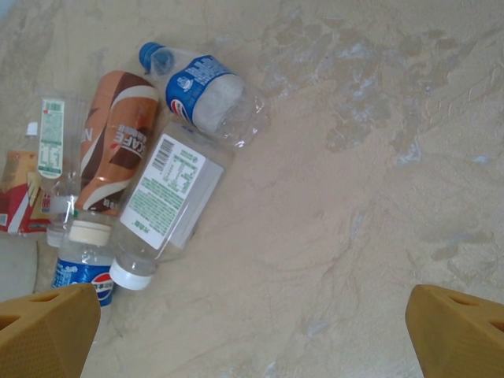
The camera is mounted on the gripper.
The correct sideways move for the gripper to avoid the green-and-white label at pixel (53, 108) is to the right.
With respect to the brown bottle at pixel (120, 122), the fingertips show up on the right side of the frame.
